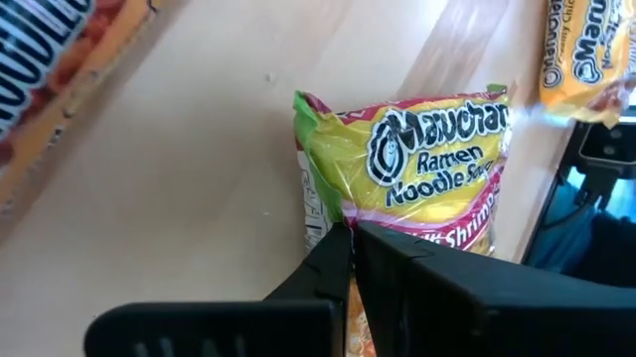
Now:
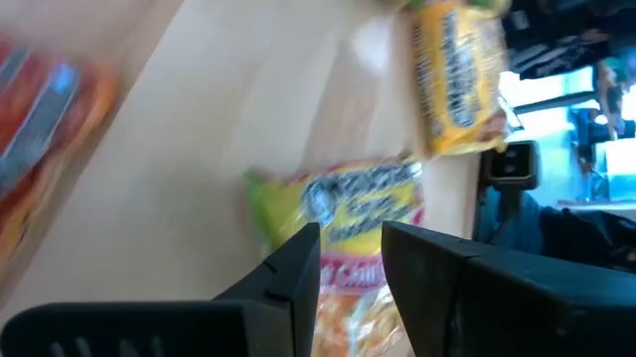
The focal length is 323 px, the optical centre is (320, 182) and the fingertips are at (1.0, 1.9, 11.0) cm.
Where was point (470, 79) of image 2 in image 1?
[613, 27]
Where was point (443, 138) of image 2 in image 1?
[557, 90]
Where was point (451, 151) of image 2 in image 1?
[557, 110]
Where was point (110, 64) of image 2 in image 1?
out of view
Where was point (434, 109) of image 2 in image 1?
[560, 53]
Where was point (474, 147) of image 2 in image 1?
[581, 113]
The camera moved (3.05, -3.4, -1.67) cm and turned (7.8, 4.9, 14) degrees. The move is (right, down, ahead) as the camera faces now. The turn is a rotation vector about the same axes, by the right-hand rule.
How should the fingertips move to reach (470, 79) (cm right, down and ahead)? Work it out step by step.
In image 1: (613, 27)
Lens distortion: small
Corrected for the turn = (613, 27) rotated by (-7.8, -4.9, -14) degrees = (516, 32)
Parallax in y = 32 - 79 = -47 px
Pixels from centre = 32 - 182 = -150 px
Depth = (focal length × move down - pixels from centre × move ahead) / parallax = (323 × (-3.4) - (-150) × (-1.67)) / (-47) = (-1098.2 - 250.5) / (-47) = -1348.7 / (-47) = 28.7 cm
Right of the camera = (x - centre x) × depth / focal length = (470 - 320) × 28.7 / 323 = 13.3 cm
Down from the camera = (y - centre y) × depth / focal length = (79 - 182) × 28.7 / 323 = -9.2 cm
From the fingertips = (right, down, depth) - fingertips = (13.3, -9.2, 28.7) - (1.0, 1.9, 11.0) = (12.3, -11.1, 17.7) cm
Between the fingers? no
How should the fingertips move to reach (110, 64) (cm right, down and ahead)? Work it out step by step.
In image 1: out of view, so can't triangulate
Estimated depth ≈ 11.6 cm
Right of the camera ≈ -7.7 cm
Down from the camera ≈ -4.3 cm
From the fingertips = (right, down, depth) - fingertips = (-7.7, -4.3, 11.6) - (1.0, 1.9, 11.0) = (-8.7, -6.2, 0.6) cm
Between the fingers? no
